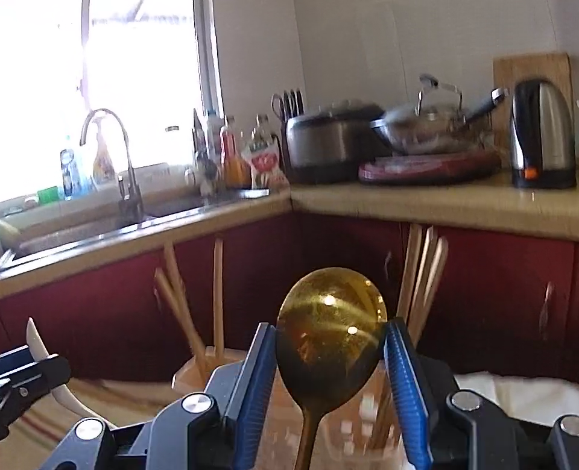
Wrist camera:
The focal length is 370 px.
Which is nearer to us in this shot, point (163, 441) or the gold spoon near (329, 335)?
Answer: point (163, 441)
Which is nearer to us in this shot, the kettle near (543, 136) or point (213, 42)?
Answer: kettle near (543, 136)
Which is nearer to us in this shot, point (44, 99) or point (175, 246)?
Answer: point (175, 246)
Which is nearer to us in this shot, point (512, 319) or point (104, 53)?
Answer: point (512, 319)
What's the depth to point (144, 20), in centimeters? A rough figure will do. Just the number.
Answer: 134
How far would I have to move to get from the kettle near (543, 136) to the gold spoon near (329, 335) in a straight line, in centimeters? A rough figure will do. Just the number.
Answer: 69
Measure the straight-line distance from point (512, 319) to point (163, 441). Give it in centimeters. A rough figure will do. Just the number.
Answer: 65
